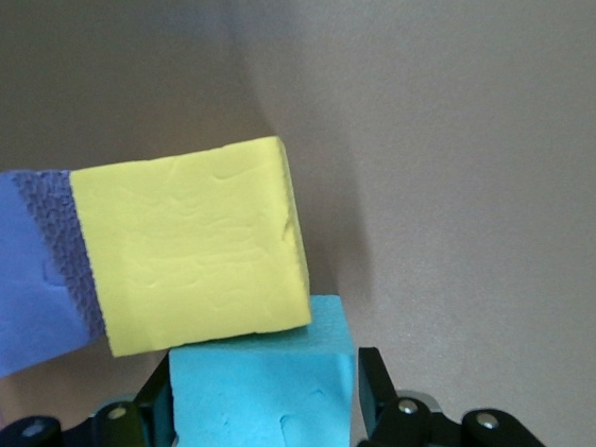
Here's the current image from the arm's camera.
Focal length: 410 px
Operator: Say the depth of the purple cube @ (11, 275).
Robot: 12.6 cm
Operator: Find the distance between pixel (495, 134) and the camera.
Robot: 17.7 cm
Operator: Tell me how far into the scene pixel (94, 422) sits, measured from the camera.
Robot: 10.9 cm
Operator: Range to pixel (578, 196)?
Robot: 18.0 cm
